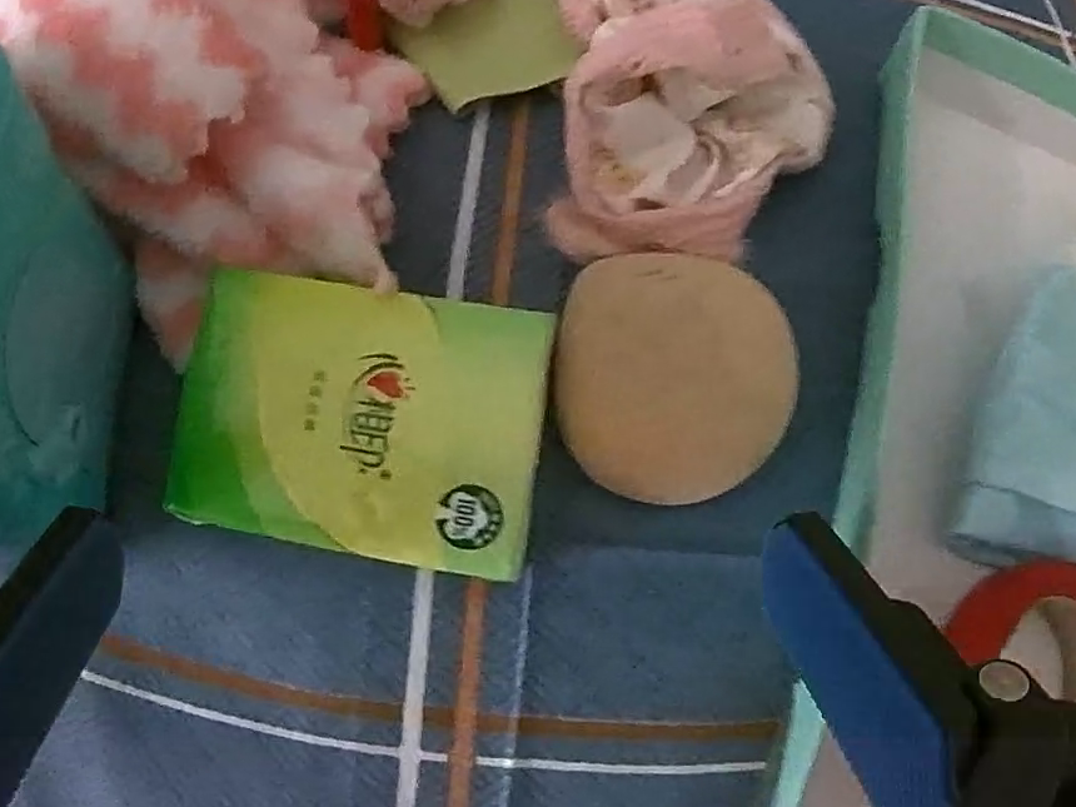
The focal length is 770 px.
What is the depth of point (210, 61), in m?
0.127
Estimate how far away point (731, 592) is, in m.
0.133
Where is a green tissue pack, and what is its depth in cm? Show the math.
Pixel: (354, 421)
Endpoints: (182, 397), (538, 449)
Apparent size = sqrt((538 - 182)^2 + (449 - 397)^2) = 360 px
Actual size: about 6.3 cm
Depth = focal length * actual size / apparent size = 770 * 6.3 / 360 = 13.5 cm
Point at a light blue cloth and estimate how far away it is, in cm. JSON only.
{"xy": [1070, 466], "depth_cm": 11.0}
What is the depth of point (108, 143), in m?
0.129
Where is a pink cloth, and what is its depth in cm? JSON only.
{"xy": [695, 93], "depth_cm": 14.4}
